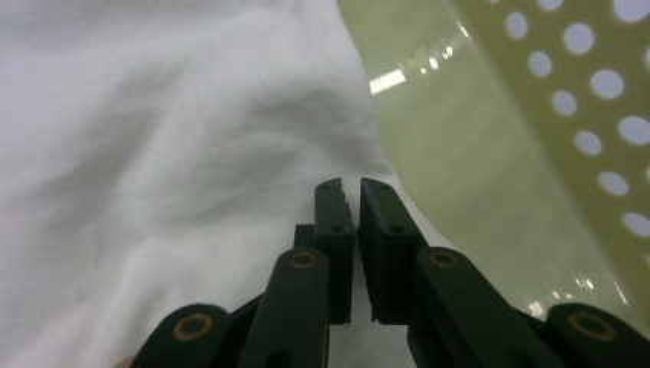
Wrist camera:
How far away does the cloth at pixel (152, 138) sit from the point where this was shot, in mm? 103 millimeters
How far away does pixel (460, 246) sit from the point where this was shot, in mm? 127 millimeters
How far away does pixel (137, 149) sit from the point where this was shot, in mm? 103 millimeters
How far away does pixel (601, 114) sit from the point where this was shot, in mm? 99 millimeters
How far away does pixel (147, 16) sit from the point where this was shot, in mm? 131 millimeters
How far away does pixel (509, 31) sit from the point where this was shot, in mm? 114 millimeters
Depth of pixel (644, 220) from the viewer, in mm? 103 millimeters
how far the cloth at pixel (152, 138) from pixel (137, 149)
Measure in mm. 6 millimeters
